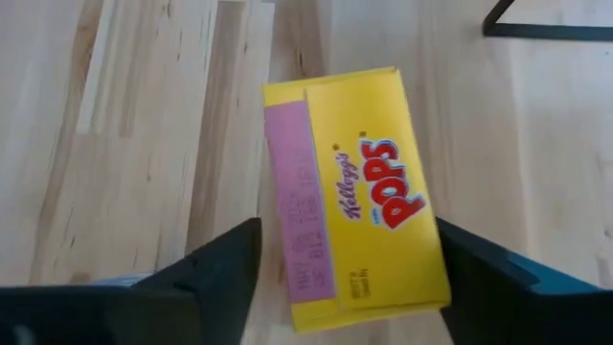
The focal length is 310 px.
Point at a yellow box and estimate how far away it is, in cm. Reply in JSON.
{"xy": [355, 225], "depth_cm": 8.6}
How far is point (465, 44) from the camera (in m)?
0.23
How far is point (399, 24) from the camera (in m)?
0.23
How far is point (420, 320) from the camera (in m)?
0.19
